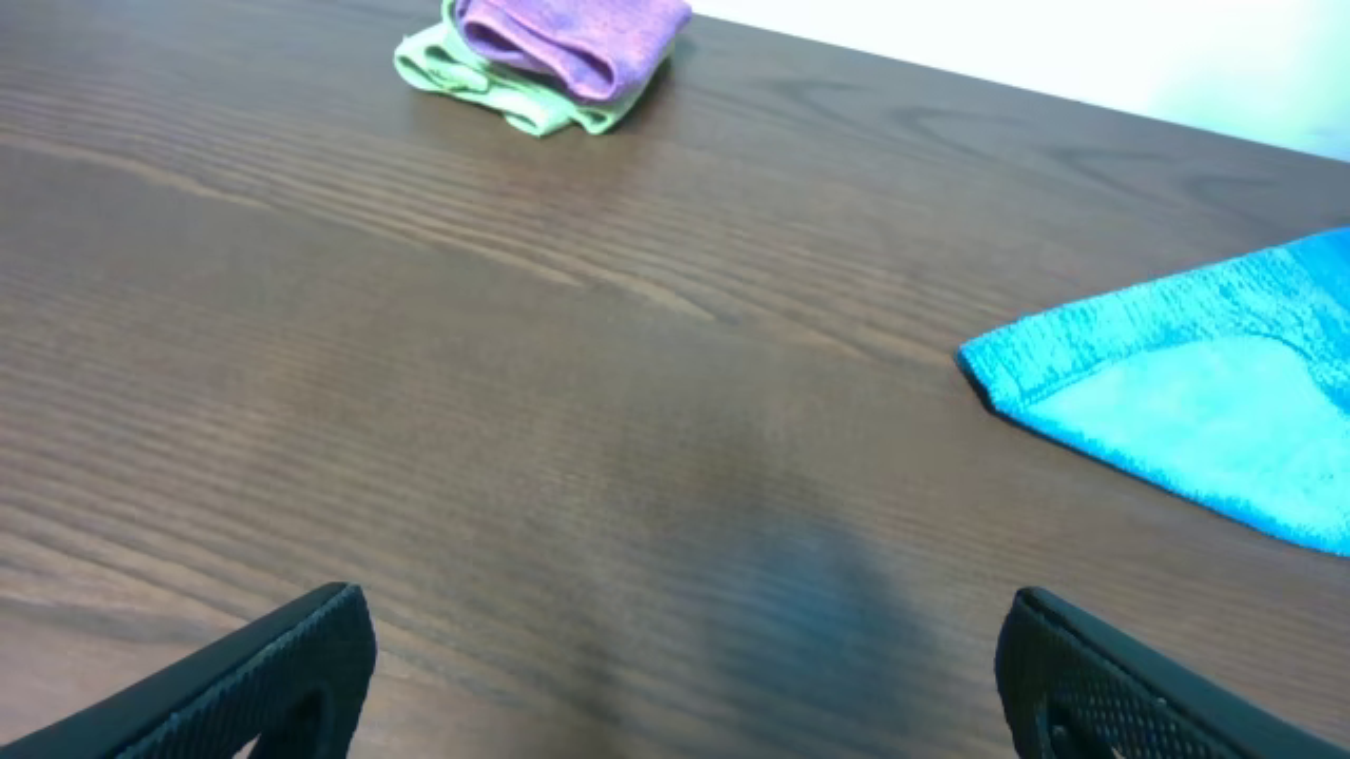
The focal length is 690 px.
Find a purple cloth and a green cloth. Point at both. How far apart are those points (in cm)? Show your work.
Purple cloth: at (593, 43), depth ≈ 37.3 cm
Green cloth: at (437, 64), depth ≈ 39.5 cm
Offset across the image ≈ 9.3 cm
Depth offset = 39.5 - 37.3 = 2.2 cm
Total distance = √(offset across the image² + depth offset²) = √(9.3² + 2.2²) = 9.6 cm
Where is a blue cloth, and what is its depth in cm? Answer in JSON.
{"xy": [1178, 376], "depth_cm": 31.2}
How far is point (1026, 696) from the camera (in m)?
0.088
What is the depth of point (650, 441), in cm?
26.6
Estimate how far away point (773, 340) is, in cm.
31.2
